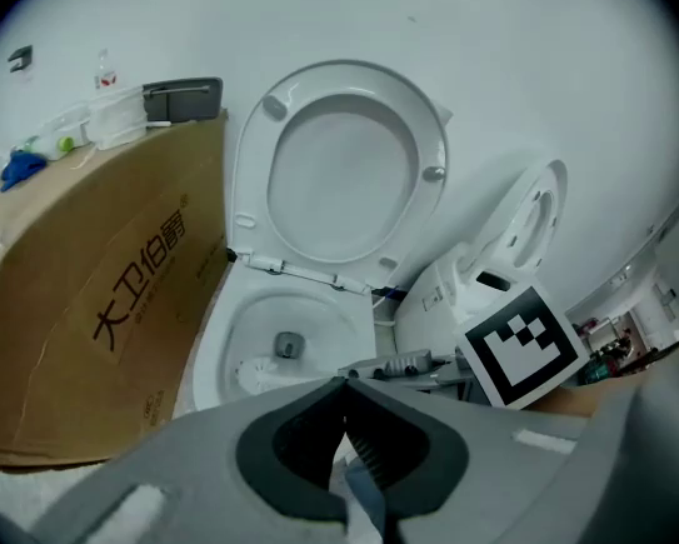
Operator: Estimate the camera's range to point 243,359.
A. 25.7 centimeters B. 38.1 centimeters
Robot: B. 38.1 centimeters
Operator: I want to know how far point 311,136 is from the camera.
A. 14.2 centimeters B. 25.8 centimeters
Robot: B. 25.8 centimeters
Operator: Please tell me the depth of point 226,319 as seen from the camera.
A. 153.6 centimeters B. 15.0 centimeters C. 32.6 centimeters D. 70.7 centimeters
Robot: C. 32.6 centimeters
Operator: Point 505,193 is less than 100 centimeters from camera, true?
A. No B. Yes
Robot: B. Yes
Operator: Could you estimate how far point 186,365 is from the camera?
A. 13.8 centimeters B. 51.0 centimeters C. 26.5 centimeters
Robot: B. 51.0 centimeters
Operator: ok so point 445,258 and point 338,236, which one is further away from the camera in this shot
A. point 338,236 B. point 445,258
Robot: B. point 445,258
